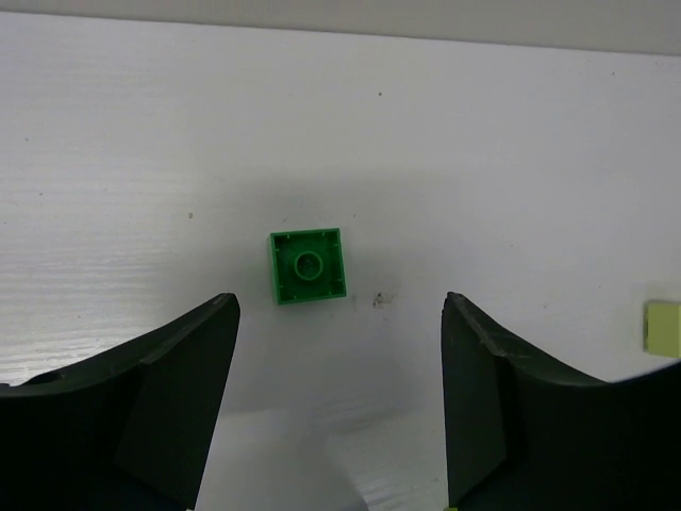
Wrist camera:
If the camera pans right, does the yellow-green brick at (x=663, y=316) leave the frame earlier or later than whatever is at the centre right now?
later
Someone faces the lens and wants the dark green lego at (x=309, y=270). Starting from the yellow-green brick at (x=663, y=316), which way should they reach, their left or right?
right
